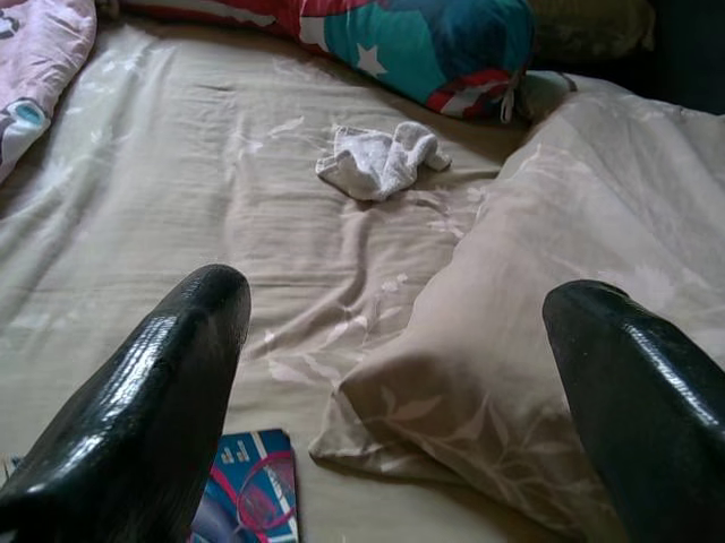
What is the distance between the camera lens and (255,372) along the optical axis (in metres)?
0.398

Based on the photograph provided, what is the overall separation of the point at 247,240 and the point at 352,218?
13.5cm

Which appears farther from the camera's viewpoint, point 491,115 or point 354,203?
point 491,115

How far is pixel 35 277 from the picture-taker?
0.438 meters

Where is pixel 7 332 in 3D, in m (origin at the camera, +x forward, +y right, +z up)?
(0.395, -0.313, -0.055)

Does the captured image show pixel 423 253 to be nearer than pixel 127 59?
Yes

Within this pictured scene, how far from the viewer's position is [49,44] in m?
0.681

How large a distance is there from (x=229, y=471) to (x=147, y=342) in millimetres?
291

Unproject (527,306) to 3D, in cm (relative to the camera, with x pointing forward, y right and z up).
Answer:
(34.4, 12.4, -2.8)

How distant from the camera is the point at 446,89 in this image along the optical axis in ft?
2.322

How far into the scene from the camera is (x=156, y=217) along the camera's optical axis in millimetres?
524

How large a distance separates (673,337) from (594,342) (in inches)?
0.56

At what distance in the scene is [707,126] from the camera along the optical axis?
592 millimetres

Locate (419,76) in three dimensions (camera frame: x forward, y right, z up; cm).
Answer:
(71.8, 8.8, 30.8)

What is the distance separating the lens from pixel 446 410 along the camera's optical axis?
32.1cm

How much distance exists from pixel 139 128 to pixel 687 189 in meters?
0.694

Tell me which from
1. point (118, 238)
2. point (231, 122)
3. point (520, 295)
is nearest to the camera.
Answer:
point (520, 295)

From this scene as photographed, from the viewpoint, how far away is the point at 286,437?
33.3cm

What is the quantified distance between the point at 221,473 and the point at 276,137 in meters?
0.493

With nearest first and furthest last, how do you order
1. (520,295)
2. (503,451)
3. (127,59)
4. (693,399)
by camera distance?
(693,399)
(503,451)
(520,295)
(127,59)

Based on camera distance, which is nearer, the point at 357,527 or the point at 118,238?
the point at 357,527

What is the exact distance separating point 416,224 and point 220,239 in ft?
0.793

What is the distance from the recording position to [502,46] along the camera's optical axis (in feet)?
2.178
